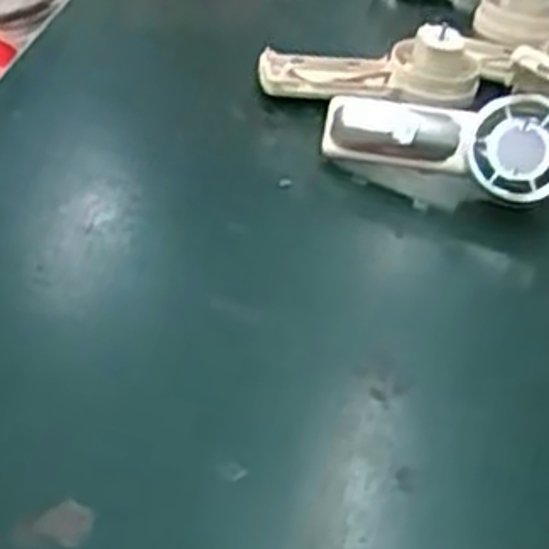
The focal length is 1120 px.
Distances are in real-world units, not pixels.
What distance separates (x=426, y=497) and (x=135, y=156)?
190 millimetres

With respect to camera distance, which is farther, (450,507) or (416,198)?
(416,198)

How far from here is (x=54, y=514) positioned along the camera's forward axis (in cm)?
28.6

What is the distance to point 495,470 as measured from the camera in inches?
12.64

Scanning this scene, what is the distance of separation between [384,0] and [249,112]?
0.16 meters

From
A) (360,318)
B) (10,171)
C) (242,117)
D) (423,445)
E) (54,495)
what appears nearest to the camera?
(54,495)

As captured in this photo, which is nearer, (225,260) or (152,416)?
(152,416)

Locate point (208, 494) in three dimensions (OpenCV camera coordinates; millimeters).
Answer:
(-18, 60, 302)

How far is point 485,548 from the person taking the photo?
0.29 meters

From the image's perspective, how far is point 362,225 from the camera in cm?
42.5

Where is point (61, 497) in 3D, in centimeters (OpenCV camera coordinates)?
(-5.6, 5.9, 29.1)

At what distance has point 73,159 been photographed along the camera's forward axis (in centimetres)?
42.9

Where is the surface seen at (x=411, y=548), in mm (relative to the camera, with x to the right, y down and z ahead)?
(36, 72, 294)

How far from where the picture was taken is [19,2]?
980mm

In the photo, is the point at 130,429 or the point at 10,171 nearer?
the point at 130,429

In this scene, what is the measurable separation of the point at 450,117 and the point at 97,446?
20.3cm

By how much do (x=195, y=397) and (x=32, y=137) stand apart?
0.15 metres

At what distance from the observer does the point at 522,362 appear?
0.36 meters

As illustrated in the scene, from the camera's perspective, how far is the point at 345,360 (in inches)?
13.80

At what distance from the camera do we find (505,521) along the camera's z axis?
0.30 metres

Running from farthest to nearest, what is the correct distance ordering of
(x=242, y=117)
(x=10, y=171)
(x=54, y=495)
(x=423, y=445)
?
(x=242, y=117)
(x=10, y=171)
(x=423, y=445)
(x=54, y=495)

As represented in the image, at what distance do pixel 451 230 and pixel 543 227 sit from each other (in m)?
0.04

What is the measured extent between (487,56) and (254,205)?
0.17m
